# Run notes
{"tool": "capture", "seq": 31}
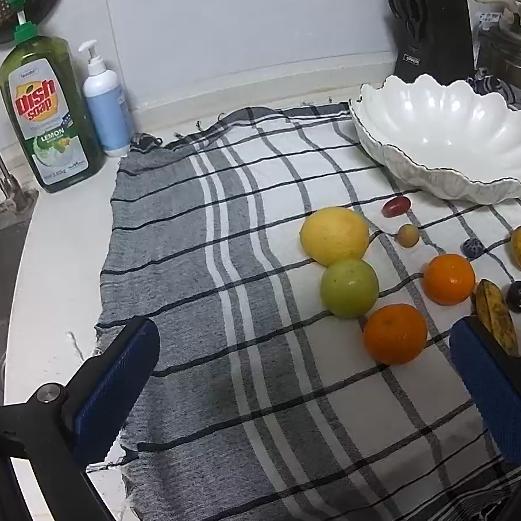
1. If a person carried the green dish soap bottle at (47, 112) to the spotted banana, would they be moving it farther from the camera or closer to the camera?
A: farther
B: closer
B
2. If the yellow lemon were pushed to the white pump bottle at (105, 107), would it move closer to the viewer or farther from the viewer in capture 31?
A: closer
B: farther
B
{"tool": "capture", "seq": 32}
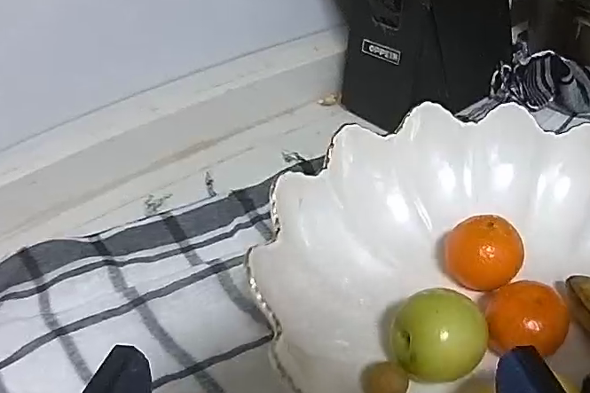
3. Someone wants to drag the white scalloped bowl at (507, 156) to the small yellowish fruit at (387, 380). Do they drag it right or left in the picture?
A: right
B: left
B
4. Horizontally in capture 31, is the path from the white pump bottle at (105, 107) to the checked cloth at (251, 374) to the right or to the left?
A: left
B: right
B
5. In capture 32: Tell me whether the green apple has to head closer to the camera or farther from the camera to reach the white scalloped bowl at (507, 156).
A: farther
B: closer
A
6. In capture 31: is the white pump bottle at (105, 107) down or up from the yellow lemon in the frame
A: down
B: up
B
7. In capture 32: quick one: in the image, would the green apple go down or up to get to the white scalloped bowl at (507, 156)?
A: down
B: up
B
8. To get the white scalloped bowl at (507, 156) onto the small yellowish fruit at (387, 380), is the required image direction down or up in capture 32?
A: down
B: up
A
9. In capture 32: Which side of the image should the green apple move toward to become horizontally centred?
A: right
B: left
B
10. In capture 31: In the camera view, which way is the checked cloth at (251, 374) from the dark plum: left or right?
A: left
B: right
A
